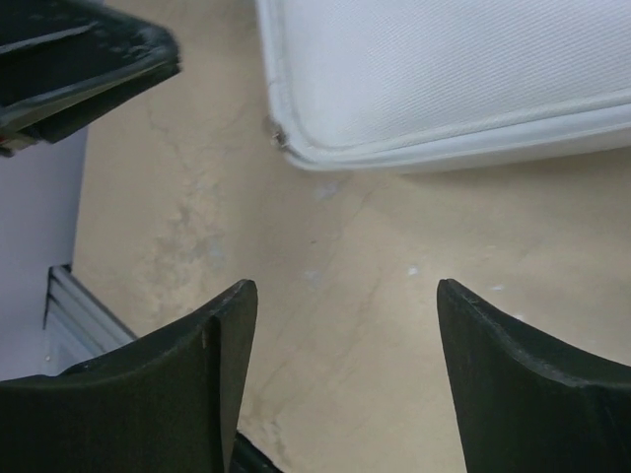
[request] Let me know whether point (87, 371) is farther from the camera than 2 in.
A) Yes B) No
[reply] A
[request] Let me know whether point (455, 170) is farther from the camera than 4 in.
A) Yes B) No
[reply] A
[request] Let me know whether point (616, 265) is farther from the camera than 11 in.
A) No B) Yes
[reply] A
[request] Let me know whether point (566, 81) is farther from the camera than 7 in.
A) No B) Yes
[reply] A
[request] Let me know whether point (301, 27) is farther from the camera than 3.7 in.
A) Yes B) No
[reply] A
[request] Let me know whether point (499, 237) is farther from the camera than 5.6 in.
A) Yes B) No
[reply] A
